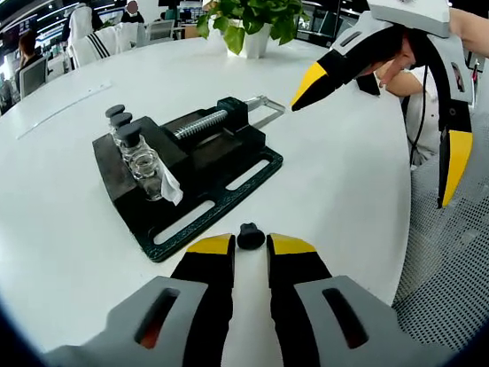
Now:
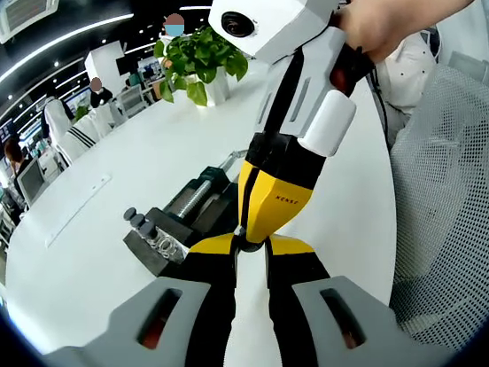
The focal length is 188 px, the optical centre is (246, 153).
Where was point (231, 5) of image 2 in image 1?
moved
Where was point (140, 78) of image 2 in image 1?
[176, 15]
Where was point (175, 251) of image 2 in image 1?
[153, 174]
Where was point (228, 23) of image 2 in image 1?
moved
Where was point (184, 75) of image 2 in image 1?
[228, 17]
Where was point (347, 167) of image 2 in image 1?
[373, 165]
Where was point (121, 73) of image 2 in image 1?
[160, 4]
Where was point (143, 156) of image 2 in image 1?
[154, 76]
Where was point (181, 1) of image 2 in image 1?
out of view
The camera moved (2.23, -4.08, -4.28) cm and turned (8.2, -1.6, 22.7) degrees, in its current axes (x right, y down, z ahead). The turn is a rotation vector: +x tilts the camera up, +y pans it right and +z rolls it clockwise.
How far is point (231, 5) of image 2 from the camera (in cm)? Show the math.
In image 1: it moved, so can't triangulate
Depth ≈ 8.1 cm
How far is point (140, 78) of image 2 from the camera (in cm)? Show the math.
In image 1: (176, 15)
Lens distortion: too large to triangulate
Depth ≈ 339.3 cm
